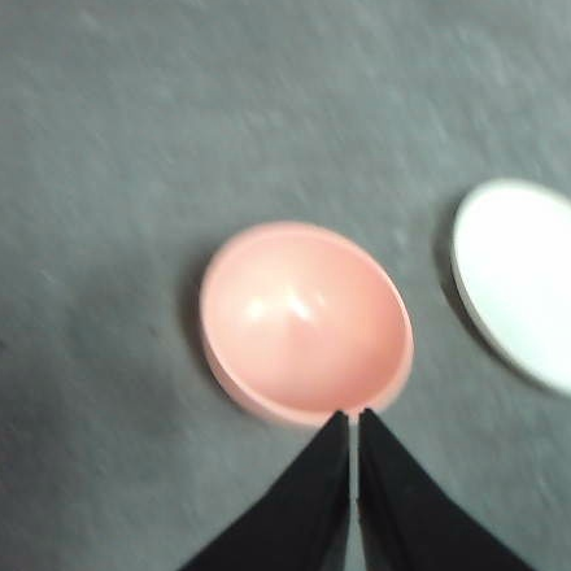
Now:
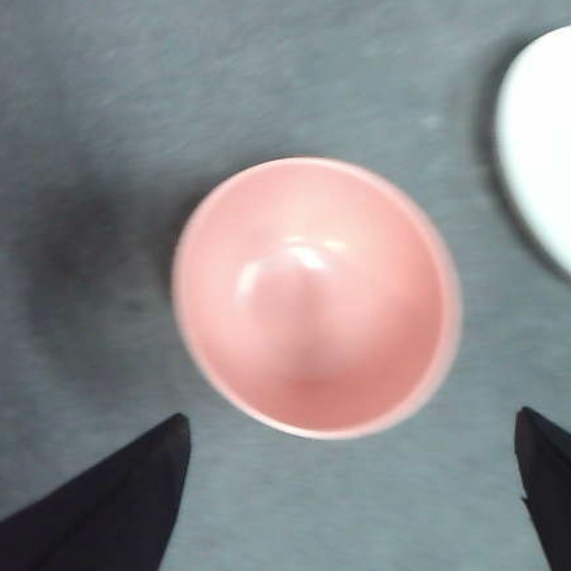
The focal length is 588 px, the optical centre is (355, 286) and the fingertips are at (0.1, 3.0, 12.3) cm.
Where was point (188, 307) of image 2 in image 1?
[209, 319]
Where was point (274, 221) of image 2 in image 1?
[278, 276]
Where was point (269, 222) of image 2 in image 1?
[274, 277]
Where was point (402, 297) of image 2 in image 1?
[369, 345]
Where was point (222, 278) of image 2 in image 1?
[235, 308]
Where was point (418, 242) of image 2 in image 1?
[387, 300]
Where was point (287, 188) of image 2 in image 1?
[292, 251]
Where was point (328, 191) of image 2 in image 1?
[323, 257]
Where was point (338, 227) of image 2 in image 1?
[325, 288]
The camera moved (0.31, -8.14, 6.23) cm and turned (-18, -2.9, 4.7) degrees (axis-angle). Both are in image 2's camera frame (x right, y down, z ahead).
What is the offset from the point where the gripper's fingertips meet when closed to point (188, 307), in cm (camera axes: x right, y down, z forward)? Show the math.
Same point in image 1: (209, 319)
Lens distortion: small
Without the rotation = (209, 319) rotated by (18, 2.9, -4.7) degrees = (232, 143)
Parallax in y = 143 − 307 = -164 px
Pixels from centre = 143 − 286 = -143 px
Depth = (focal length × move down − pixels from centre × move ahead) / parallax = (588 × (-8.14) − (-143) × 6.23) / (-164) = (-4786.32 − (-890.89)) / (-164) = -3895.43 / (-164) = 23.8 cm
Right of the camera = (x − centre x) × depth / focal length = (188 − 355) × 23.8 / 588 = -6.8 cm
Down from the camera = (y − centre y) × depth / focal length = (307 − 286) × 23.8 / 588 = 0.8 cm
Offset = (right, down, depth) − fingertips = (-6.8, 0.8, 23.8) − (0.1, 3.0, 12.3) = (-6.9, -2.2, 11.5) cm
Between the fingers? no
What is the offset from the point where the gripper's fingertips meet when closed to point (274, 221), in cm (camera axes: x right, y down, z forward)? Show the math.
Same point in image 1: (278, 276)
Lens distortion: small
Without the rotation = (278, 276) rotated by (18, 2.9, -4.7) degrees = (296, 90)
Parallax in y = 90 − 221 = -131 px
Pixels from centre = 90 − 286 = -196 px
Depth = (focal length × move down − pixels from centre × move ahead) / parallax = (588 × (-8.14) − (-196) × 6.23) / (-131) = (-4786.32 − (-1221.08)) / (-131) = -3565.24 / (-131) = 27.2 cm
Right of the camera = (x − centre x) × depth / focal length = (274 − 355) × 27.2 / 588 = -3.7 cm
Down from the camera = (y − centre y) × depth / focal length = (221 − 286) × 27.2 / 588 = -3.0 cm
Offset = (right, down, depth) − fingertips = (-3.7, -3.0, 27.2) − (0.1, 3.0, 12.3) = (-3.8, -6.0, 14.9) cm
Between the fingers? no
